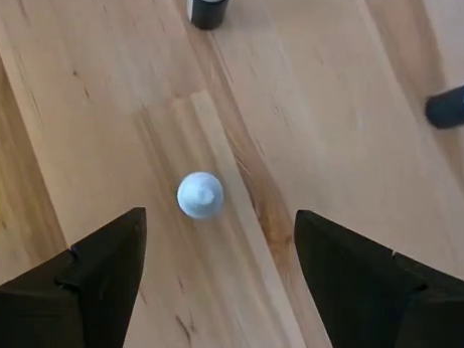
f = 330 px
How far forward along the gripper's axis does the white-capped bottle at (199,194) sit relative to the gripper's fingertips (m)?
0.006 m
